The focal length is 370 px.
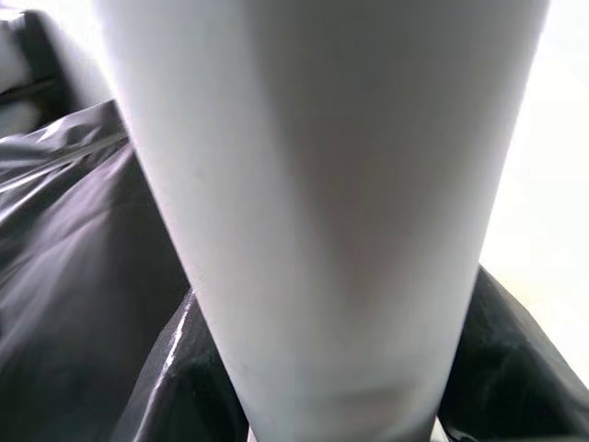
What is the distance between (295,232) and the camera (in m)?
0.05

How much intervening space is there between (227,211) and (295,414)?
0.110 ft

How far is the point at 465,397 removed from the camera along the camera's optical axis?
0.194 ft

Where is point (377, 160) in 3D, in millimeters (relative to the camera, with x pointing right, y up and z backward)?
(10, 6, -43)

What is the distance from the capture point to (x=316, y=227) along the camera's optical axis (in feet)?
0.16

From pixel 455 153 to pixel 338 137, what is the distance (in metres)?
0.01

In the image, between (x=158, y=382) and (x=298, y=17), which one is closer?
(x=298, y=17)

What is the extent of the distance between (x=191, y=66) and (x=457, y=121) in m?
0.03

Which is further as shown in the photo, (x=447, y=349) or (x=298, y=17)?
(x=447, y=349)

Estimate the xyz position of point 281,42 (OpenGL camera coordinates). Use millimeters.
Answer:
(-1, 18, -38)

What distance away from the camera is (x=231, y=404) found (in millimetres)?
61

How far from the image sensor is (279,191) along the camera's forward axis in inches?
1.82

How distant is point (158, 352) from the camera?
6.2cm

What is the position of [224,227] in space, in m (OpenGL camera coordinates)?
(-0.010, -0.002, -0.052)

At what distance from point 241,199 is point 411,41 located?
0.087 feet

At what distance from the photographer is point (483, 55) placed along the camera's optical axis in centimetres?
4.0

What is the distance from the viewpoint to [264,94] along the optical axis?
41mm

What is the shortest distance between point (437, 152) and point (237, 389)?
4.8cm

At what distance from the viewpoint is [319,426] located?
0.06 metres
